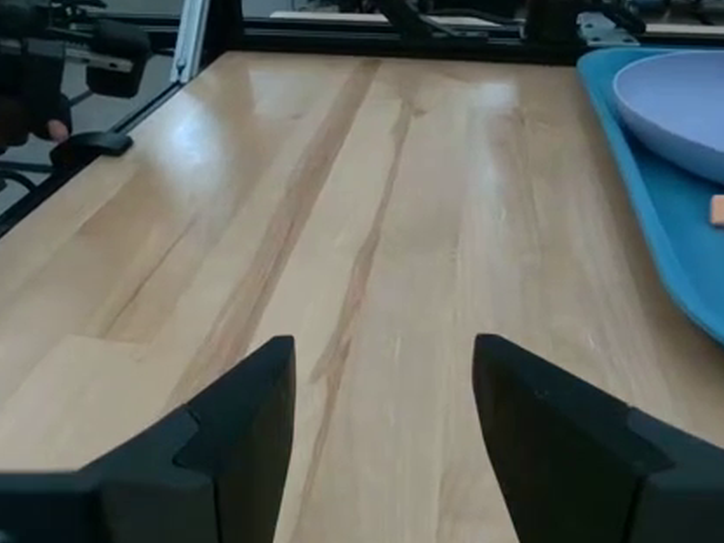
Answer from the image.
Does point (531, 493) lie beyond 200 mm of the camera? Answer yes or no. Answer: No
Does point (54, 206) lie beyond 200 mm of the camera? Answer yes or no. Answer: Yes
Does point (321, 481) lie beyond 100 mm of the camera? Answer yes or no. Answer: Yes
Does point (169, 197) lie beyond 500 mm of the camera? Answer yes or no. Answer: No
